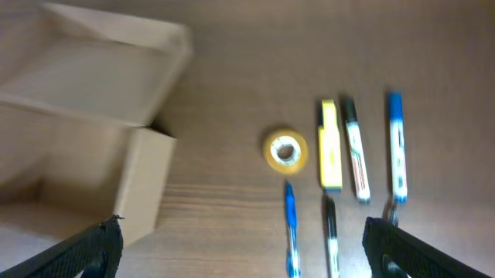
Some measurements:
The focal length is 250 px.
How far is the blue pen @ column 292, row 255 from where the picture was taken? around 326 millimetres
the yellow highlighter @ column 330, row 162 how wide around 26 millimetres
Quick one: depth of the yellow tape roll @ column 284, row 138? around 328 millimetres
